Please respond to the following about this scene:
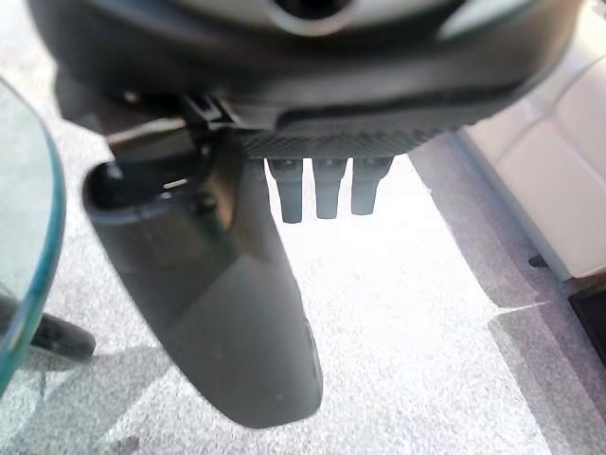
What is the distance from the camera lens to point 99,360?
1.336 ft

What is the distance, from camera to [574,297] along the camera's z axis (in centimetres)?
50.5

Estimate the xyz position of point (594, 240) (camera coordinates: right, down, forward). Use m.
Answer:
(0.442, 0.006, 0.426)

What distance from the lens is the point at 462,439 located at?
40.3 centimetres

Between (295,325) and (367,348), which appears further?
(367,348)

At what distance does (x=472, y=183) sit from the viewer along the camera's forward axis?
28.01 inches

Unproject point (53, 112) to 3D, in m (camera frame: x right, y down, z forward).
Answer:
(-0.582, -0.290, 0.666)

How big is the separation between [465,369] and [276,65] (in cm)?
54.5

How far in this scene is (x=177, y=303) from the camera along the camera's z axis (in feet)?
0.206

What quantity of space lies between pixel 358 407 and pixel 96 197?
0.454m

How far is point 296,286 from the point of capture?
0.084m

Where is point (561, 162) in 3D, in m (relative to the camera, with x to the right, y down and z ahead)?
(0.417, -0.118, 0.454)

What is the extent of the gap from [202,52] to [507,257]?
708 millimetres

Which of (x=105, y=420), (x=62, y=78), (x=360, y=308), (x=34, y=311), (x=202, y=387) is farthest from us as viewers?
(x=360, y=308)

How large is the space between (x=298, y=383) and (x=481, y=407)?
48.4cm

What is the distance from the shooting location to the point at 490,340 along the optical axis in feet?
1.601

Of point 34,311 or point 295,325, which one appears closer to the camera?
point 295,325

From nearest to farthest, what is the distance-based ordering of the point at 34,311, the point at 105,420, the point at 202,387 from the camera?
the point at 202,387
the point at 34,311
the point at 105,420

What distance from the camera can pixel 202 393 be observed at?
8.2 centimetres

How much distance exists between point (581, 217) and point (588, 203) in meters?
0.024

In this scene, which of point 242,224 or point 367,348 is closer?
point 242,224

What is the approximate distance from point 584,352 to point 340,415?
456mm

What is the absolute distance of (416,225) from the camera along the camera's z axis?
2.012 feet
